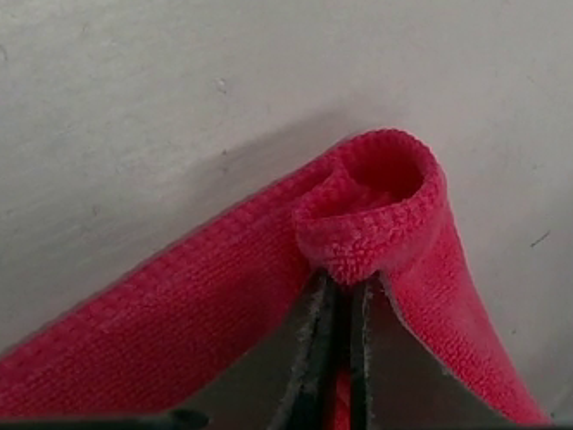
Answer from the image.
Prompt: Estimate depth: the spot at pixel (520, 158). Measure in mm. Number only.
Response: 207

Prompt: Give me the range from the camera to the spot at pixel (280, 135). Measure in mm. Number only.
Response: 163

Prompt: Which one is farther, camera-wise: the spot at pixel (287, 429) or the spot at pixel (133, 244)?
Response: spot at pixel (133, 244)

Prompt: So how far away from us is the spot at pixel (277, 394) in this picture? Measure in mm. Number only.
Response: 84

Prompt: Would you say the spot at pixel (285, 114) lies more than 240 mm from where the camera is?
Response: No.

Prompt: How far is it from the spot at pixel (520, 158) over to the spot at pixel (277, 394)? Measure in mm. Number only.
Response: 150

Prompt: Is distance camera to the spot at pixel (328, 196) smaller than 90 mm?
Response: No.

